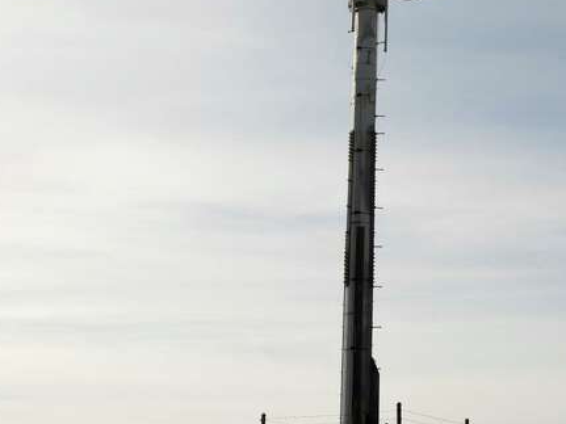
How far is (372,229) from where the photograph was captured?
20.9 metres

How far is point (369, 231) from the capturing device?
20.8 m

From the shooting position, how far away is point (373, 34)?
21680 millimetres

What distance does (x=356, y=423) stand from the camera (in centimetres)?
1992

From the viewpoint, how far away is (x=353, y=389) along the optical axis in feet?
65.9
